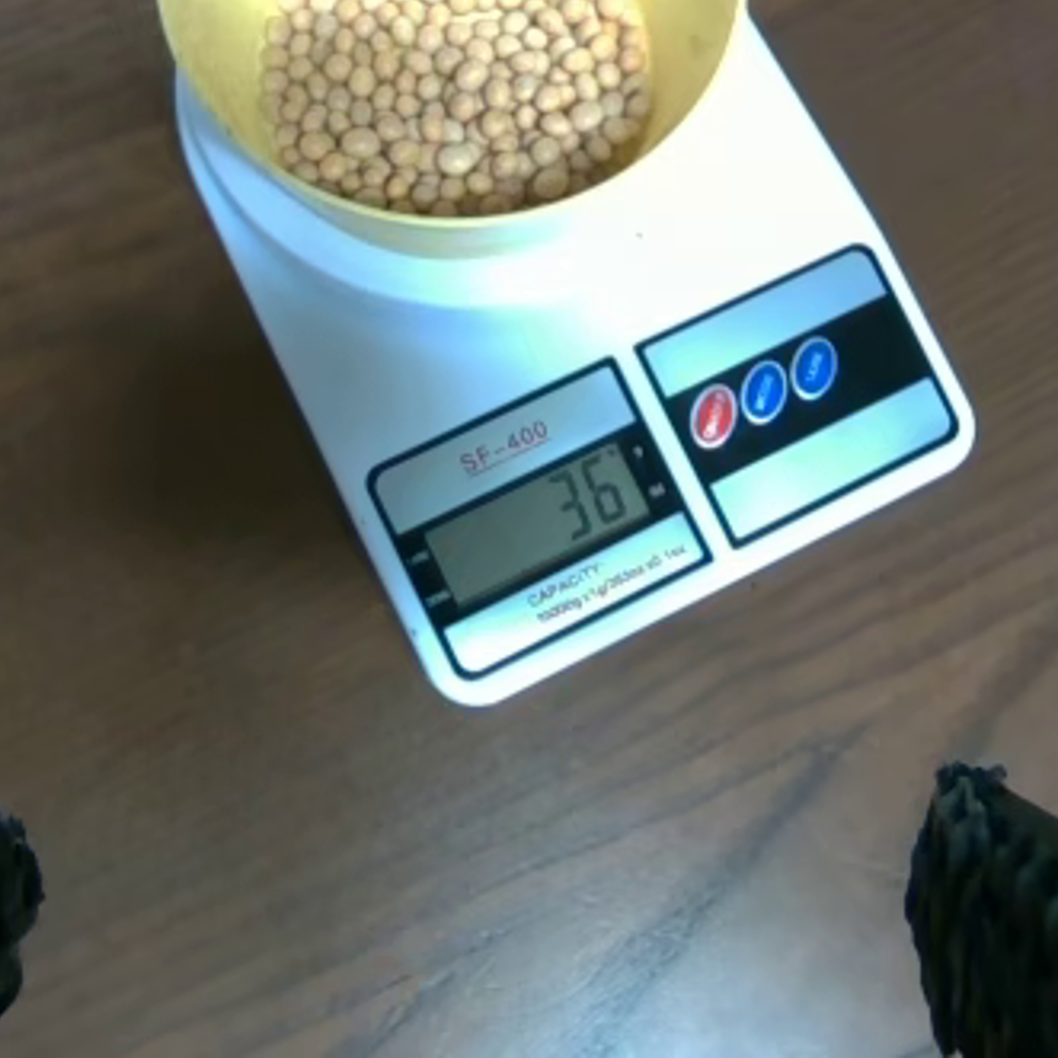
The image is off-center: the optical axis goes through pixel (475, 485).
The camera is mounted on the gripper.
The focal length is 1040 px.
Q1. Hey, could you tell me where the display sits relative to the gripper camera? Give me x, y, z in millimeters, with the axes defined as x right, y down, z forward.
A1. 23, 5, 249

